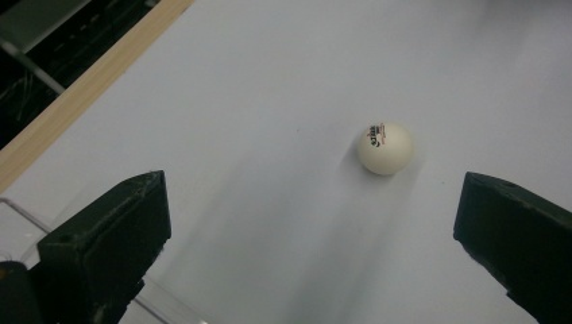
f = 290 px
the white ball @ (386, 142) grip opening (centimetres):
3.8
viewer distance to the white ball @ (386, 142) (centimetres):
20.8
